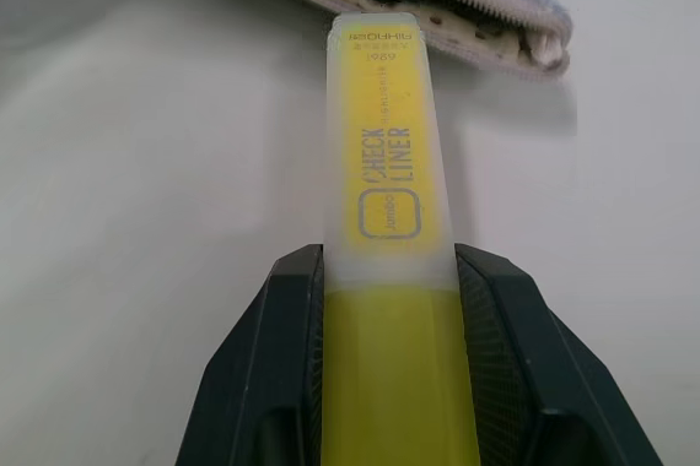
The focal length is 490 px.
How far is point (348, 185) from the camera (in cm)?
9.8
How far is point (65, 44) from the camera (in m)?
0.149
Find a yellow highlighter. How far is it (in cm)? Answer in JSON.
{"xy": [399, 444], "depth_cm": 7.3}
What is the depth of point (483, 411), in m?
0.071
